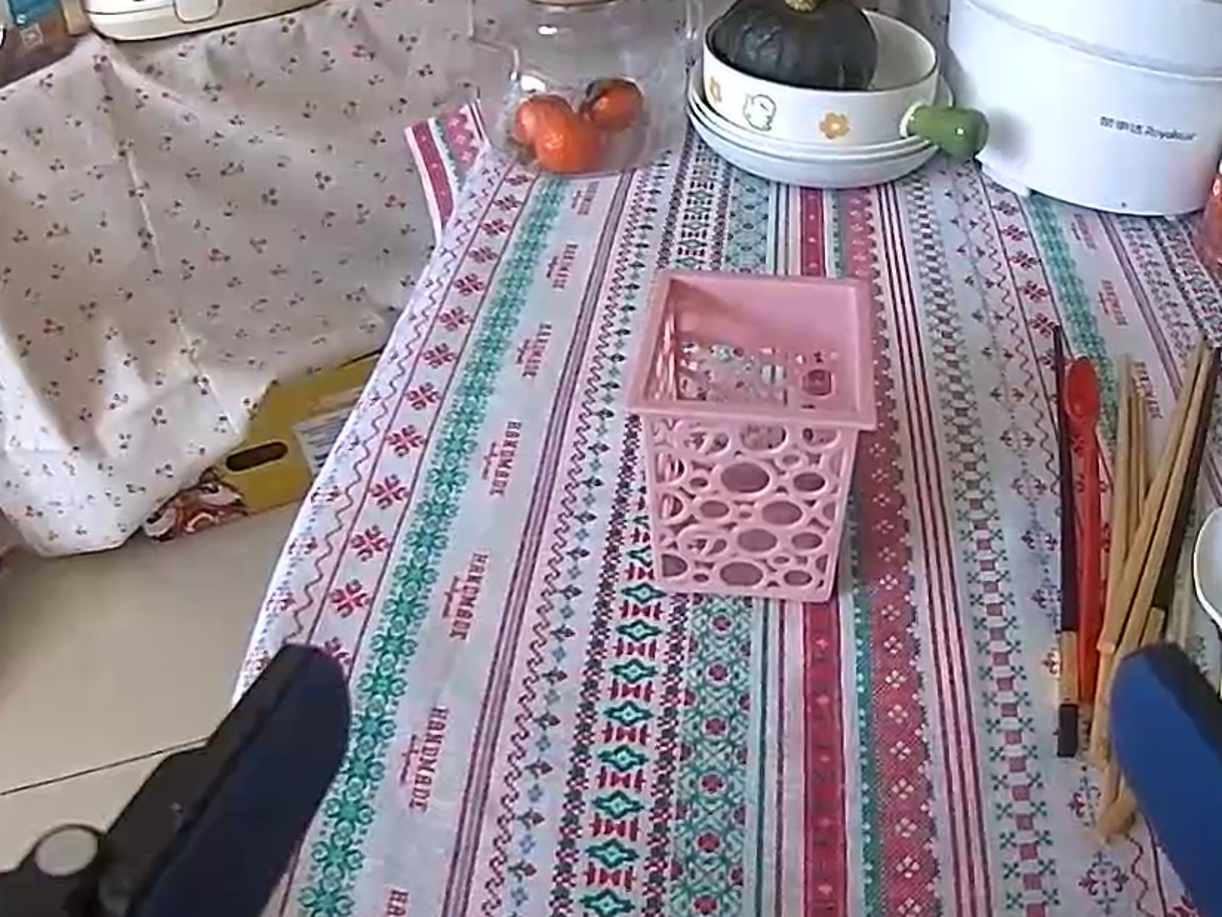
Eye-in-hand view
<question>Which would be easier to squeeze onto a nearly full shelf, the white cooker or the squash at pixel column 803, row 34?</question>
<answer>The squash.</answer>
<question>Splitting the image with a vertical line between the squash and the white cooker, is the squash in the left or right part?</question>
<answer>Left.</answer>
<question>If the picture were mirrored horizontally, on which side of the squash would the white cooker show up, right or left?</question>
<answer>Left.</answer>
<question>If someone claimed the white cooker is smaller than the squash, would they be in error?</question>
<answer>Yes.</answer>
